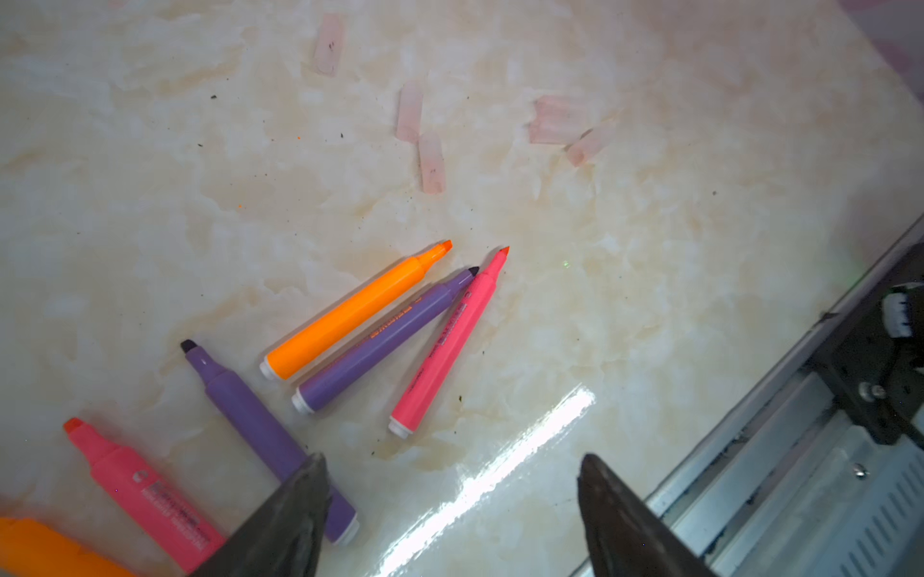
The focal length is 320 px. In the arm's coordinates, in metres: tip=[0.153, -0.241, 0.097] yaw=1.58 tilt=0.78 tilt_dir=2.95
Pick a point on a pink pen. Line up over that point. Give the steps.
Pink pen: pixel (421, 391)
Spot straight below the gripper: (415, 436)
Error right in the image ≈ 0.002 m
Error up in the image ≈ 0.023 m
Image right, in the arm's axes = (cos(yaw), sin(yaw)) = (cos(1.58), sin(1.58)) = (-0.009, 1.000)
Image up, in the arm's axes = (-sin(yaw), cos(yaw)) = (-1.000, -0.009)
Move = error right * image right + error up * image up = 0.002 * (-0.009, 1.000) + 0.023 * (-1.000, -0.009) = (-0.023, 0.002) m
New position = tip + move = (0.153, -0.241) + (-0.023, 0.002) = (0.130, -0.239) m
Length of the move = sqrt((-0.023)^2 + 0.002^2) = 0.023 m
Lined up already (within 0.02 m)? 0.023 >= 0.02, so no
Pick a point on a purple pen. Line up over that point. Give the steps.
Purple pen: pixel (348, 367)
Spot straight below the gripper: (415, 436)
Error right in the image ≈ -0.037 m
Error up in the image ≈ 0.034 m
Image right, in the arm's axes = (cos(yaw), sin(yaw)) = (cos(1.58), sin(1.58)) = (-0.009, 1.000)
Image up, in the arm's axes = (-sin(yaw), cos(yaw)) = (-1.000, -0.009)
Move = error right * image right + error up * image up = -0.037 * (-0.009, 1.000) + 0.034 * (-1.000, -0.009) = (-0.034, -0.037) m
New position = tip + move = (0.153, -0.241) + (-0.034, -0.037) = (0.119, -0.278) m
Length of the move = sqrt((-0.034)^2 + (-0.037)^2) = 0.050 m
Lined up already (within 0.02 m)? 0.050 >= 0.02, so no
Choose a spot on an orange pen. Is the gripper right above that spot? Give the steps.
Orange pen: pixel (335, 325)
Spot straight below the gripper: (415, 436)
Error right in the image ≈ -0.045 m
Error up in the image ≈ 0.055 m
Image right, in the arm's axes = (cos(yaw), sin(yaw)) = (cos(1.58), sin(1.58)) = (-0.009, 1.000)
Image up, in the arm's axes = (-sin(yaw), cos(yaw)) = (-1.000, -0.009)
Move = error right * image right + error up * image up = -0.045 * (-0.009, 1.000) + 0.055 * (-1.000, -0.009) = (-0.055, -0.045) m
New position = tip + move = (0.153, -0.241) + (-0.055, -0.045) = (0.098, -0.286) m
Length of the move = sqrt((-0.055)^2 + (-0.045)^2) = 0.071 m
Lined up (within 0.02 m)? 0.071 >= 0.02, so no
